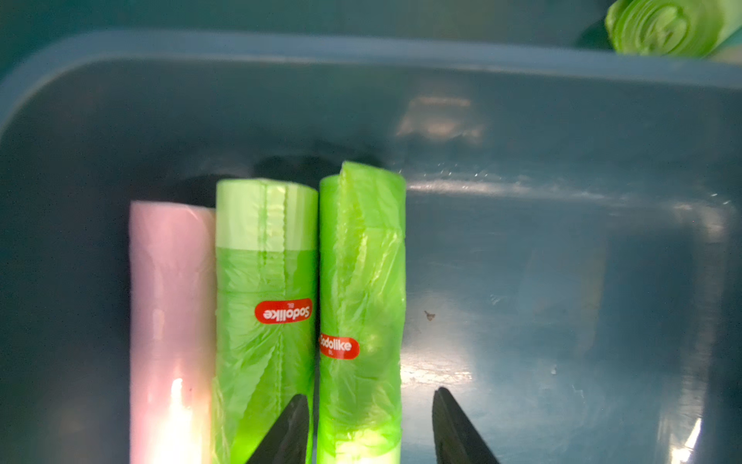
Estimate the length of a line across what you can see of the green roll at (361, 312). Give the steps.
Physical size ≈ 3.6 cm
Edges: (321, 312), (404, 313)
Size in pixels = √((404 − 321)² + (313 − 312)²) = 83 px
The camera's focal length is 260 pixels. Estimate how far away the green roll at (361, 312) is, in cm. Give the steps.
Depth = focal length × physical size ÷ size in pixels = 260 × 3.6 ÷ 83 = 11.3 cm
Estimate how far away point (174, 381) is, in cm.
11.5
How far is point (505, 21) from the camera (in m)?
0.150
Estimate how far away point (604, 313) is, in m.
0.161
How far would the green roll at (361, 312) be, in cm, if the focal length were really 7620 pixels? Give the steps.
Depth = focal length × physical size ÷ size in pixels = 7620 × 3.6 ÷ 83 = 330.5 cm
